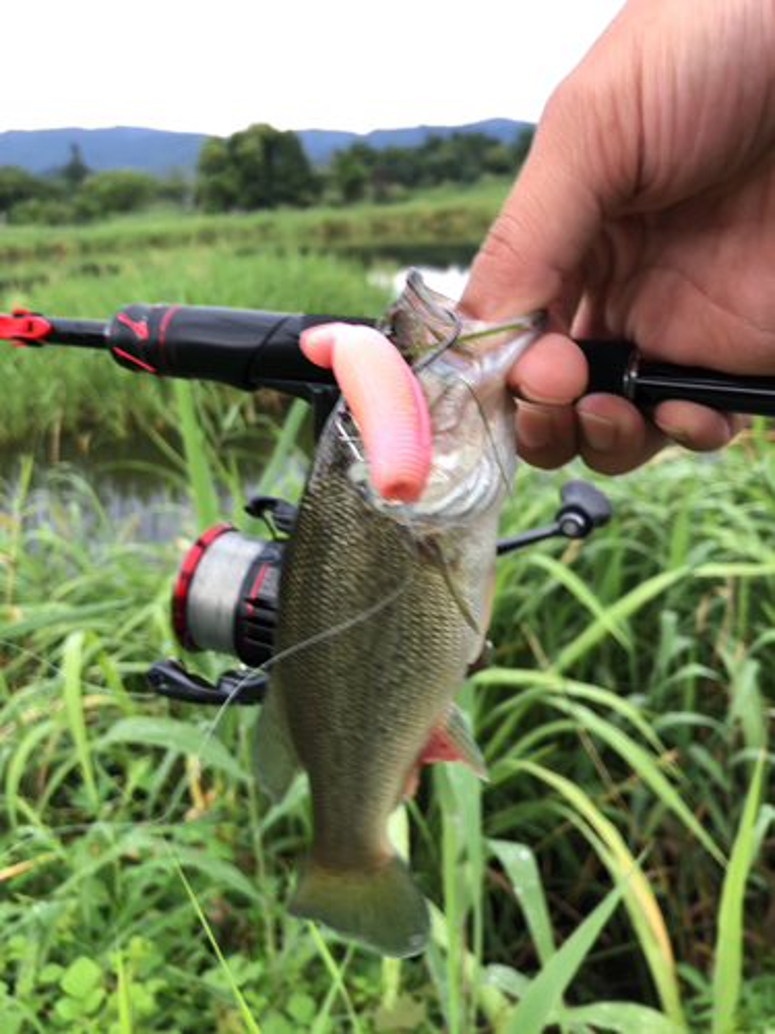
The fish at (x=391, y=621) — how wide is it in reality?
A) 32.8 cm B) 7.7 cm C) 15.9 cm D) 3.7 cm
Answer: B
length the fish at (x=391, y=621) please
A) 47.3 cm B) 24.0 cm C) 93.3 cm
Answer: B
